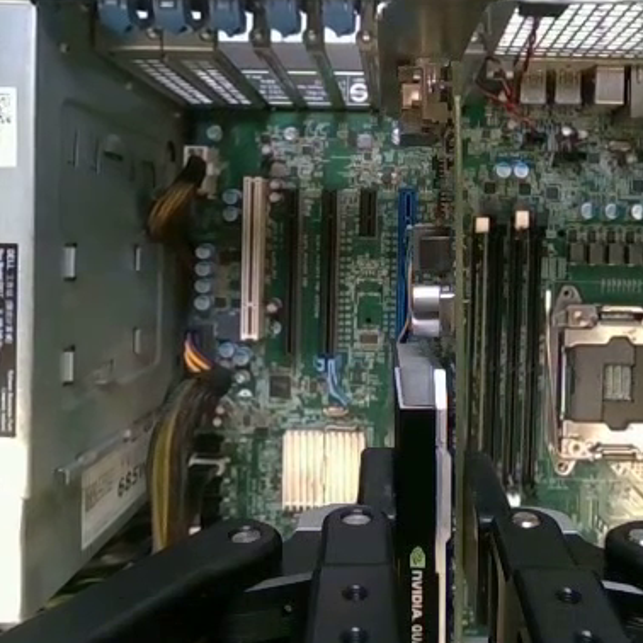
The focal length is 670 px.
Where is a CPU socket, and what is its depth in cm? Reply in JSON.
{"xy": [618, 358], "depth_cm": 35.9}
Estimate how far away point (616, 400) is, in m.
0.360
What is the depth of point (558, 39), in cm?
29.3
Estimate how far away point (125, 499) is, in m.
0.308
